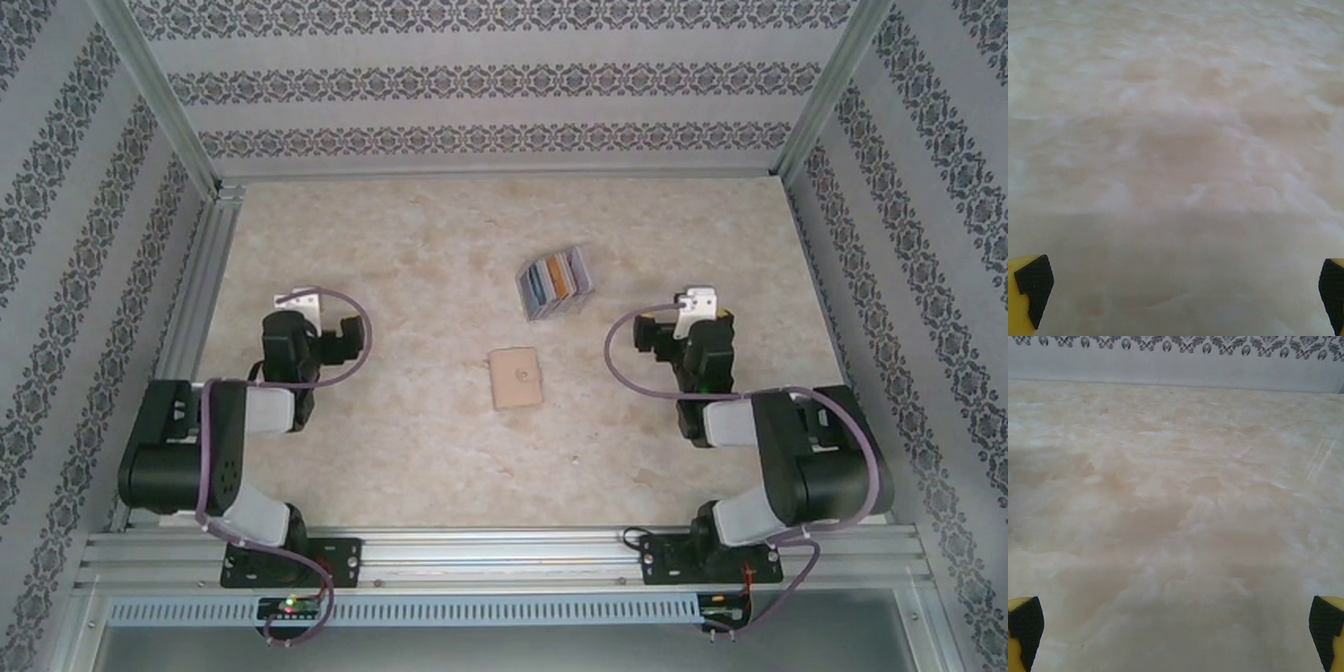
For this image, is the point at (1133, 45) less than 600 mm away from the camera? Write 1 for yes and 0 for no. 1
Compute the depth of the point at (1165, 232) in camera coordinates. (Unit: millimetres) 157
Out of the bare marble-look table @ (1188, 140) and the point at (1126, 73), which is closer in? bare marble-look table @ (1188, 140)
How much larger is the depth of the point at (1260, 43) than that of the point at (1291, 133) (millimetres)? 70
Work out how far the point at (1150, 142) is from the camera's viewpoint. (Unit: millimetres) 196
